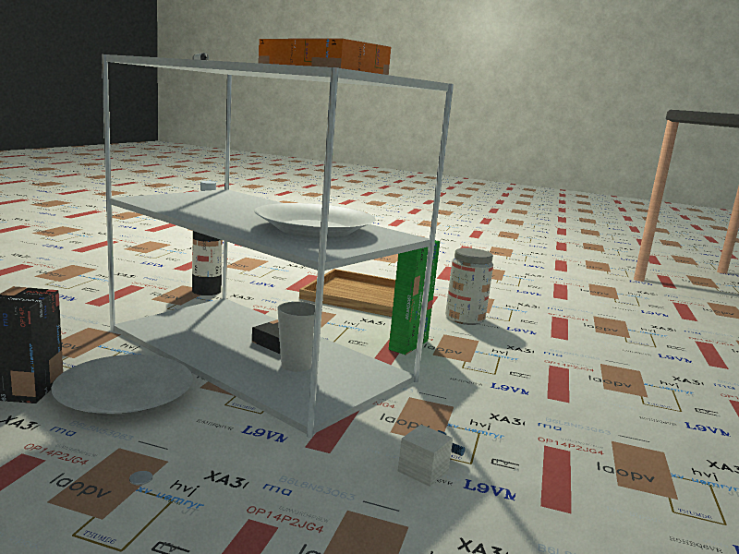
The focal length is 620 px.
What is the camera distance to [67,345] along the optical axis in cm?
99.4

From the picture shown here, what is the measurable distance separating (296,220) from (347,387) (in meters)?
0.263

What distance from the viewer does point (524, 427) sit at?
0.866 meters

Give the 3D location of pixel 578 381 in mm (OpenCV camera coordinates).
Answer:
(348, 174, 1032)

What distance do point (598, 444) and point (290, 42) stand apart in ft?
2.259

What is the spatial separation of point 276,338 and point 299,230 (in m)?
0.239

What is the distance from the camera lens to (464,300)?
1.236m

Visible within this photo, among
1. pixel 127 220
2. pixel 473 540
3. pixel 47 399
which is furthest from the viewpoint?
pixel 127 220

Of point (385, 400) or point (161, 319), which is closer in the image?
point (385, 400)

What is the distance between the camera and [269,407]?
0.839 meters

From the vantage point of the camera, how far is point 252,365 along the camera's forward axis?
96.1 cm

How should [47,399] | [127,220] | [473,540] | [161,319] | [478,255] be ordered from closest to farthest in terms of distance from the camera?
[473,540] < [47,399] < [161,319] < [478,255] < [127,220]

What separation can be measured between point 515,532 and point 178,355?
0.571 m

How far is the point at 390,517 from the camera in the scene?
655 mm

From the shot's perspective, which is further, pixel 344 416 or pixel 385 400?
pixel 385 400

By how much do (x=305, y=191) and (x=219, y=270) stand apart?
4.899 feet

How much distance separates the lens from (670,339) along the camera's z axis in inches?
50.25

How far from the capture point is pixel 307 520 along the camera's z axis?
64.0 cm

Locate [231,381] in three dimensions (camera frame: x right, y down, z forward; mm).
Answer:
(-200, 152, 901)

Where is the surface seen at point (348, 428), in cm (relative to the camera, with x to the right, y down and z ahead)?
(-2.8, 20.1, 82.2)

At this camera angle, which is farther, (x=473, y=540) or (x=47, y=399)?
(x=47, y=399)

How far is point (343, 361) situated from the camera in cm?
100.4

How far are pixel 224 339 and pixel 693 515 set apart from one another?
72.2 cm
